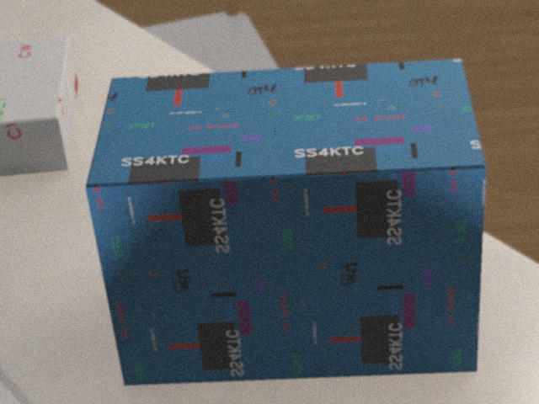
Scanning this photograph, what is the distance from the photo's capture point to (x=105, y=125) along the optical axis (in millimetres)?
386

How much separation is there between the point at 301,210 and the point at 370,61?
10.146 feet

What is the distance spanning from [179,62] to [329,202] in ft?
0.80

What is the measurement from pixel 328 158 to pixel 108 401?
116mm

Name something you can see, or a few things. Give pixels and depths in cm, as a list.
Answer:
- box (290, 222): 36.6 cm

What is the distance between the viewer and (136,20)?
372.6 centimetres

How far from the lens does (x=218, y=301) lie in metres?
0.39

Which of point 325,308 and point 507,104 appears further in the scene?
point 507,104

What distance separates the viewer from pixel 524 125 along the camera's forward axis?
10.153 feet

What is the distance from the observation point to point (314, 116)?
15.01 inches

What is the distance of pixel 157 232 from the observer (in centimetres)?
36.9

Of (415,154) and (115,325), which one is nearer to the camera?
(415,154)

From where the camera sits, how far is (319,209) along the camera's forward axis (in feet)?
1.19

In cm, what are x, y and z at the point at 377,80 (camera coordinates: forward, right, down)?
(39.7, 3.6, -4.0)

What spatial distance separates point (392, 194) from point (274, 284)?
50mm

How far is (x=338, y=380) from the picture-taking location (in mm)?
404

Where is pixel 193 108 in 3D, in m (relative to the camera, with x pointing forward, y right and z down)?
(0.391, -0.025, -0.031)

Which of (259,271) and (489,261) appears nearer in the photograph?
(259,271)
